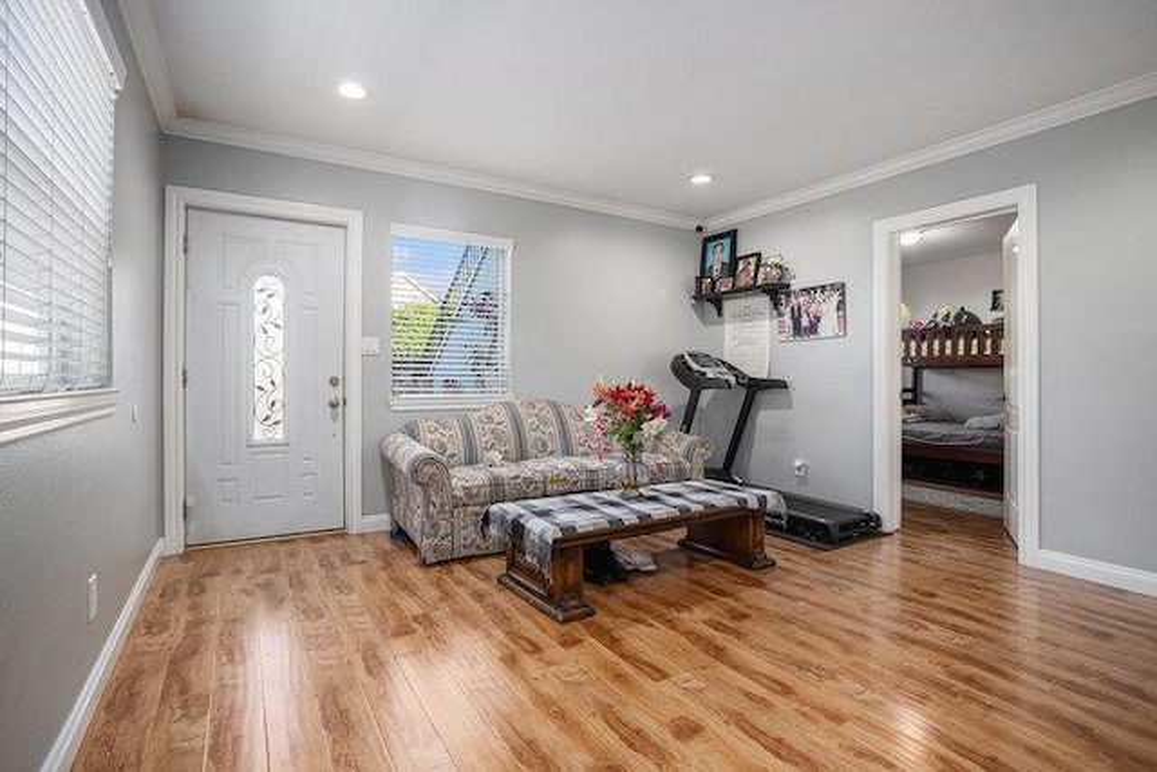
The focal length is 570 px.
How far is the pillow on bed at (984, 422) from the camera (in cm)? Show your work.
Edge pixels: (964, 423), (1005, 420)
Actual size ~ 39.2 cm
Size in the image = sqrt((1005 - 964)**2 + (423 - 420)**2) = 41 px
Distance from the camera = focal length * actual size / size in the image = 570 * 39.2 / 41 = 545.0 cm
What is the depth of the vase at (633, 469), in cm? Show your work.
Edge pixels: (632, 441), (632, 498)
Actual size ~ 31.3 cm
Size in the image = 498 - 441 = 57 px
Distance from the camera = focal length * actual size / size in the image = 570 * 31.3 / 57 = 313.0 cm
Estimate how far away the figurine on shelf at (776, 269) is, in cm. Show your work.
Edge pixels: (758, 274), (794, 274)
Actual size ~ 30.5 cm
Size in the image = 794 - 758 = 36 px
Distance from the camera = focal length * actual size / size in the image = 570 * 30.5 / 36 = 482.9 cm
